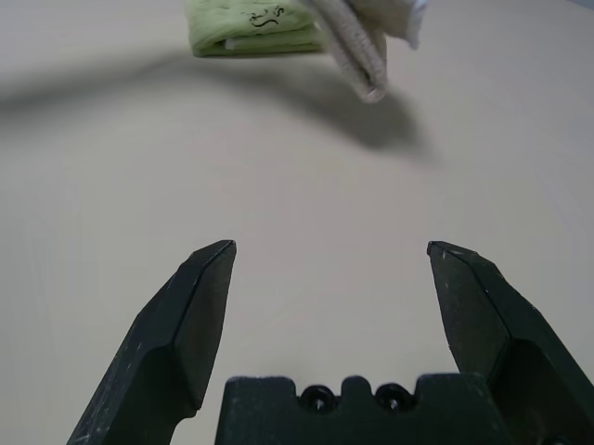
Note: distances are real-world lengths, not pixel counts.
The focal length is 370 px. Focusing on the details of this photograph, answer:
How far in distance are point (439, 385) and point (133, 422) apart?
55 millimetres

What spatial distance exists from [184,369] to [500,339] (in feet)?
0.227

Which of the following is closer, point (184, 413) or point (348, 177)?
point (184, 413)

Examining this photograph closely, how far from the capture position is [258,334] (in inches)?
8.14

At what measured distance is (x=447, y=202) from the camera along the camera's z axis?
31.2cm

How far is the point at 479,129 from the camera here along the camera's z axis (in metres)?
0.414

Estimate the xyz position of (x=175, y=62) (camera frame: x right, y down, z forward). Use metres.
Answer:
(-0.133, -0.187, 0.421)

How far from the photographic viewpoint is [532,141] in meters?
0.413

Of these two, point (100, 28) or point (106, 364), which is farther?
point (100, 28)

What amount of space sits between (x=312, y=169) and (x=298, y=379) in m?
0.175

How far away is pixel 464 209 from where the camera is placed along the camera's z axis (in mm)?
310

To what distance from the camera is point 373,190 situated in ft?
1.001

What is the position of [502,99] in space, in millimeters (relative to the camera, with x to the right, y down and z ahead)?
(283, -166, 482)

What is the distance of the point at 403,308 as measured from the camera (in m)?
0.231

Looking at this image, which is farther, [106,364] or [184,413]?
[106,364]

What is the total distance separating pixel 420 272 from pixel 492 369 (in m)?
0.178

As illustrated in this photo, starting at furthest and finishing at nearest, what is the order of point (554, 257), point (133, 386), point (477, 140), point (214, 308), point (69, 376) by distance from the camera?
1. point (477, 140)
2. point (554, 257)
3. point (69, 376)
4. point (214, 308)
5. point (133, 386)

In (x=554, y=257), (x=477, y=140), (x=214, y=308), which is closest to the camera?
(x=214, y=308)

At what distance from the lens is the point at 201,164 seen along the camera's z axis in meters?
0.300

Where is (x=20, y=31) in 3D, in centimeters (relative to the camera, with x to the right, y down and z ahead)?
(-31.1, -22.2, 41.8)

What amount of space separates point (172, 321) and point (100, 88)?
0.360 metres

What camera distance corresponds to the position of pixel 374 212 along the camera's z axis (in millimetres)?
286

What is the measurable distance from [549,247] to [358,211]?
0.160 m
